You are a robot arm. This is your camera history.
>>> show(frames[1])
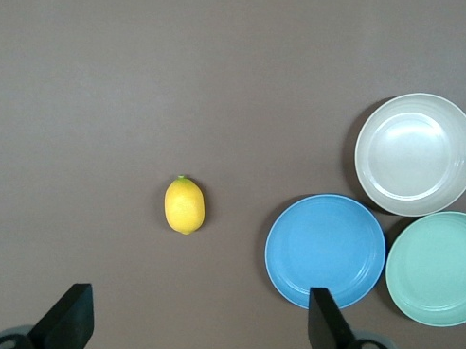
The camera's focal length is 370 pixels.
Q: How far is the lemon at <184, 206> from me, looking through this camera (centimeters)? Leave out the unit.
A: 55.7
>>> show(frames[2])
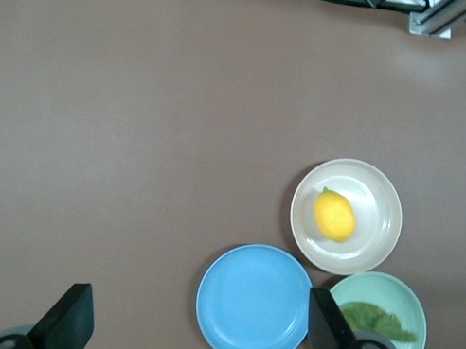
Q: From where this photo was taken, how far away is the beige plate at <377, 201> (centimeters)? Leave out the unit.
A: 65.4
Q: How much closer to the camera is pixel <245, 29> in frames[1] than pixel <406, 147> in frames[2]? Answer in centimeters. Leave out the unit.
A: 9.3
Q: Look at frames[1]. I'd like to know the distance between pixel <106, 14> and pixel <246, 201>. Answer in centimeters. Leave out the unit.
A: 38.0
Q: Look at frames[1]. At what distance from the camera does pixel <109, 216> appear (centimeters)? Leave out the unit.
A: 61.7
